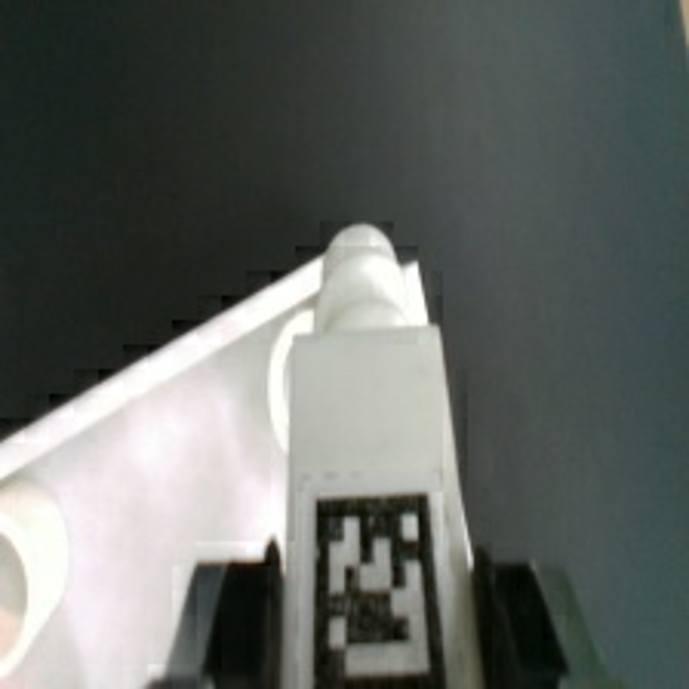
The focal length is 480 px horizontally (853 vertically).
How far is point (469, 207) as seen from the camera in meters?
0.216

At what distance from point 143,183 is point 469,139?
13.7cm

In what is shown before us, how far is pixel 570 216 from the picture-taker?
0.737 ft

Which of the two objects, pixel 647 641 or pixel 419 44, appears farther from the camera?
pixel 647 641

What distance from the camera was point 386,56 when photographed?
20.7cm

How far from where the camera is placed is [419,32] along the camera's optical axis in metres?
0.210

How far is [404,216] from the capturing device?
210 mm

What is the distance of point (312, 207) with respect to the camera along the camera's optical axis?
20.3 cm

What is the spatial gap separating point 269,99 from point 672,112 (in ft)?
0.625

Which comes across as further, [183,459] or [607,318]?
[607,318]

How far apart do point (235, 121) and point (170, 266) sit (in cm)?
4.2

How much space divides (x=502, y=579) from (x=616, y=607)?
193mm

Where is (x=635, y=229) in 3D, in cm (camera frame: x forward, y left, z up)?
(23.1, -13.5, 2.9)

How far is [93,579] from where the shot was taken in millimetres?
193

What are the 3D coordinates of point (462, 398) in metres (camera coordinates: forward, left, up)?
(0.218, -0.051, -0.015)

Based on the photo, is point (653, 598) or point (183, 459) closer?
point (183, 459)

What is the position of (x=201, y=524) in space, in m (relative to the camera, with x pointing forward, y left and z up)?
(0.199, 0.061, -0.043)

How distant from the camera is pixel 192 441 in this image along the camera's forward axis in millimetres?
197

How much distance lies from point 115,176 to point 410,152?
0.393 feet

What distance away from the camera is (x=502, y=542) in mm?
224

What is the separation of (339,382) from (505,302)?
15.2cm
